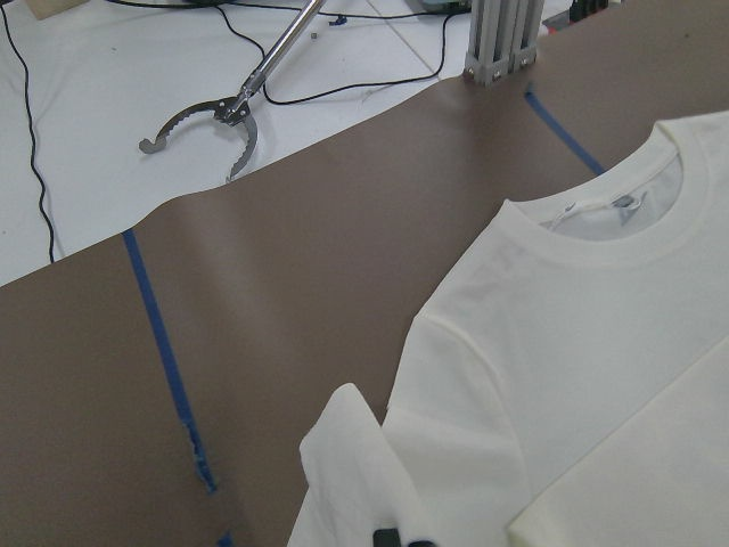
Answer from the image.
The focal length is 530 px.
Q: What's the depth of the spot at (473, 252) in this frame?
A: 45.1 cm
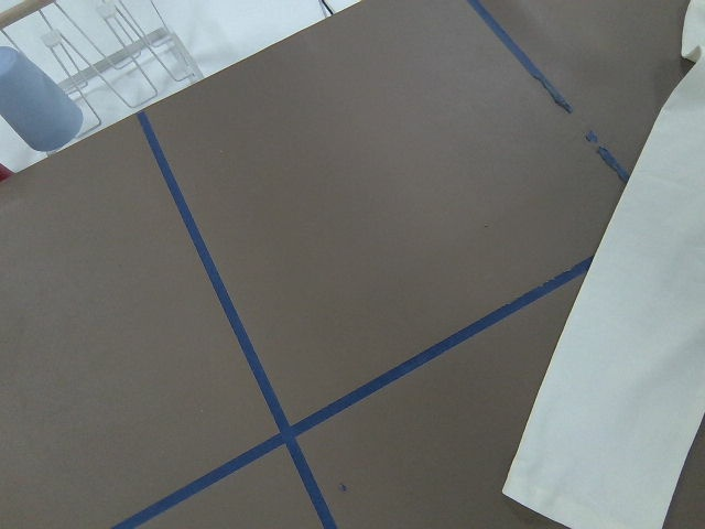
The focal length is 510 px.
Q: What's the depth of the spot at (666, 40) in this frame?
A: 55.4 cm
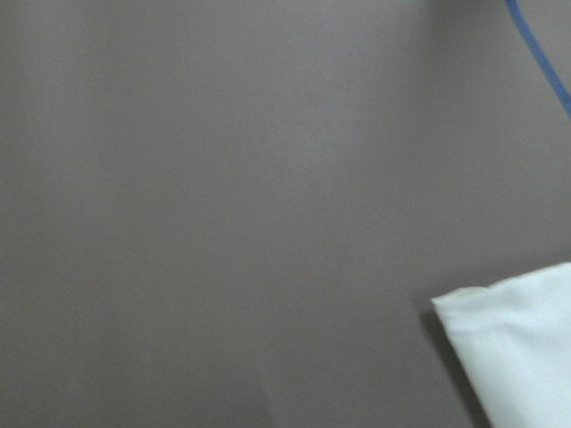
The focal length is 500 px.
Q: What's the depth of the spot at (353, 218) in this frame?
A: 27.3 cm
